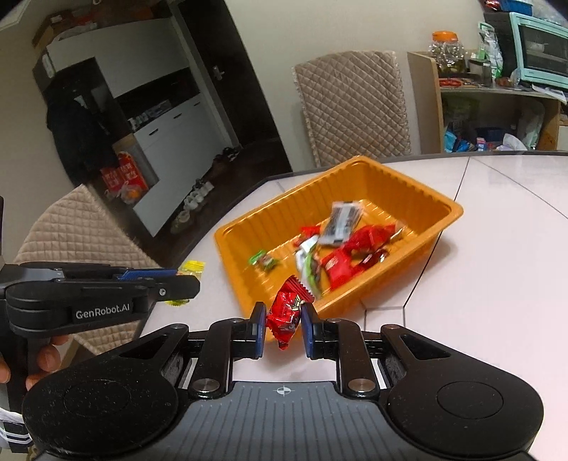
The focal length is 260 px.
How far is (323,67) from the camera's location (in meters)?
0.87

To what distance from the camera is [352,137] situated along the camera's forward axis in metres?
1.03

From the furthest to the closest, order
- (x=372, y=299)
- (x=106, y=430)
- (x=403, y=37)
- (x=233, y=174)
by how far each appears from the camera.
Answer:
(x=233, y=174), (x=403, y=37), (x=372, y=299), (x=106, y=430)

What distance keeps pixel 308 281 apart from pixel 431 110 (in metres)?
0.91

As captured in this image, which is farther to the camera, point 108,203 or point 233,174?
point 233,174

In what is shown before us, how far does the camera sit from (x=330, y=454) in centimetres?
3.6

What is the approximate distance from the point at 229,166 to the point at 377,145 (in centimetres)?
208.5

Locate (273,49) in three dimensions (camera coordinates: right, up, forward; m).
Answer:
(-0.047, 0.933, 1.014)

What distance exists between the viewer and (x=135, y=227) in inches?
77.20

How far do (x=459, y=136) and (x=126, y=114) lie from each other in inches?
93.25

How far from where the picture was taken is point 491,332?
0.20 metres

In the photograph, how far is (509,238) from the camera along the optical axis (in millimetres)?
269

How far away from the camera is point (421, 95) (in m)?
0.88

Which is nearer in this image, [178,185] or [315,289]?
[315,289]

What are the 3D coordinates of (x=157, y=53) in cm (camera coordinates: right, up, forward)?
(-125.0, 191.0, 189.2)

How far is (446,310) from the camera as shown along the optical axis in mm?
247

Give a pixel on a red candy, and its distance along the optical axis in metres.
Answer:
(284, 314), 0.140 metres

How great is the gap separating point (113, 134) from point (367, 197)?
7.402 ft
